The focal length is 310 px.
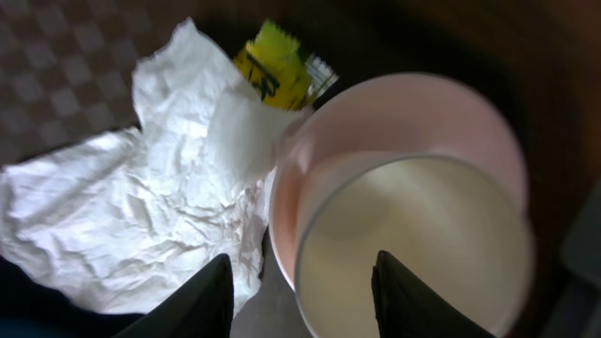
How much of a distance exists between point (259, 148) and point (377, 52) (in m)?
0.097

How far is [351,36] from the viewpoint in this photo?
0.169 m

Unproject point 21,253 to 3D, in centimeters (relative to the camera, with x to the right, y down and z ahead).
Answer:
(-13.2, 4.1, 14.4)

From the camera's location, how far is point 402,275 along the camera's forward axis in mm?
76

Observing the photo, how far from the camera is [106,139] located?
15.7cm

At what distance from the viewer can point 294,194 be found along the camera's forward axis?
13.9cm

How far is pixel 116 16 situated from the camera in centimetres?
15.2

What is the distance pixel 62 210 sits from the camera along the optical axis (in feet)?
0.466

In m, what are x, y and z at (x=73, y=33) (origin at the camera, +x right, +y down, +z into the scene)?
(-0.112, -0.067, 0.151)

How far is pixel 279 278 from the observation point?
184 millimetres

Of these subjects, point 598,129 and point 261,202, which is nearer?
point 261,202

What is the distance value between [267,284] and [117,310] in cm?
7.9

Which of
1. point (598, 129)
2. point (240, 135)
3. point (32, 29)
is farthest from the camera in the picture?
point (598, 129)

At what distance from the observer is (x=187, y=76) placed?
12.8 centimetres

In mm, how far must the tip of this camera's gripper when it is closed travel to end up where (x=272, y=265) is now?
92

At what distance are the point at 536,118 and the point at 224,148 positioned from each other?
198 mm

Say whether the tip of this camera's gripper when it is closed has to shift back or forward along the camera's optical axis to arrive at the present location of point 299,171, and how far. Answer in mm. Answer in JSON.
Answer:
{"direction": "forward", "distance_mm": 42}

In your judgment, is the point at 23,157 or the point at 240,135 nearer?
the point at 240,135

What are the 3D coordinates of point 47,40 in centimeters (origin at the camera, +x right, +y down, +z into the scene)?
(-12.4, -6.3, 15.0)

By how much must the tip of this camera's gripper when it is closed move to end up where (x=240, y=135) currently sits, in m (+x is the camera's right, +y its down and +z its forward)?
(-0.023, -0.048, 0.027)

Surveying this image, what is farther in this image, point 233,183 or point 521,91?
point 521,91

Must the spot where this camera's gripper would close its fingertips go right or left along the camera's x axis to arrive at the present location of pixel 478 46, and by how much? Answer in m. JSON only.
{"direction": "right", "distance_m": 0.109}

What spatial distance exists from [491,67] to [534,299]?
0.548ft

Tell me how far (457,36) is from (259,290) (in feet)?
0.631

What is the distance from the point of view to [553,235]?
0.210 m

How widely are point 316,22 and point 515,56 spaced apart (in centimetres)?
12.5

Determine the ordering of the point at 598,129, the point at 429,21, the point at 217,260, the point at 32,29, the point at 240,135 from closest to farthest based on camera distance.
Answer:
the point at 217,260 < the point at 240,135 < the point at 32,29 < the point at 429,21 < the point at 598,129
